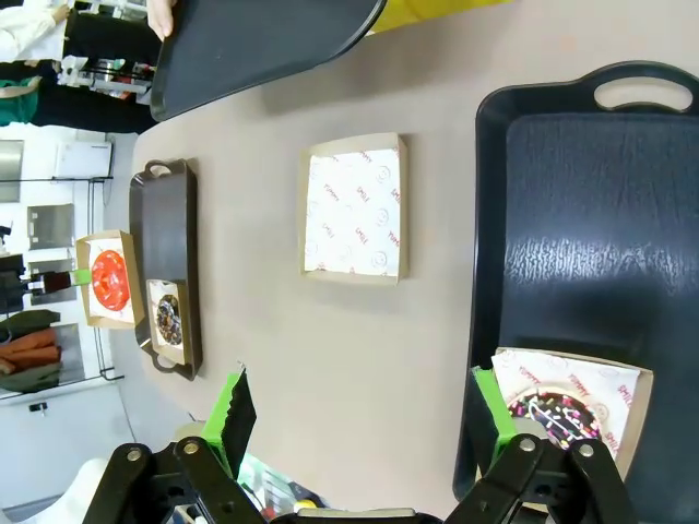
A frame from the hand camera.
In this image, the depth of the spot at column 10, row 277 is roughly 42.7 centimetres.
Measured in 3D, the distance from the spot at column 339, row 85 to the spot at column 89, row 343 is 405.7 centimetres.
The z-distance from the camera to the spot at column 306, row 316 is 48.7 centimetres.
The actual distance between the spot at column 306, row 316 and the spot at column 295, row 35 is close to 32.4 centimetres.
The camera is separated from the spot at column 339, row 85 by 42.5 centimetres.
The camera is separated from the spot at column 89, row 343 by 335.8 centimetres.
